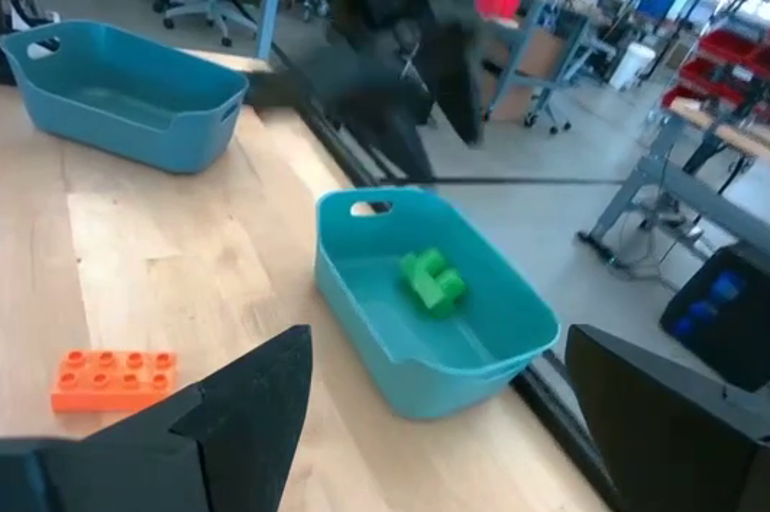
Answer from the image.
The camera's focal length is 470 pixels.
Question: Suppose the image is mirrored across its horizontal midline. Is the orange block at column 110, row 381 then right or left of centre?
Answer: left

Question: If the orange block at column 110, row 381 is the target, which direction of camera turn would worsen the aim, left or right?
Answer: right

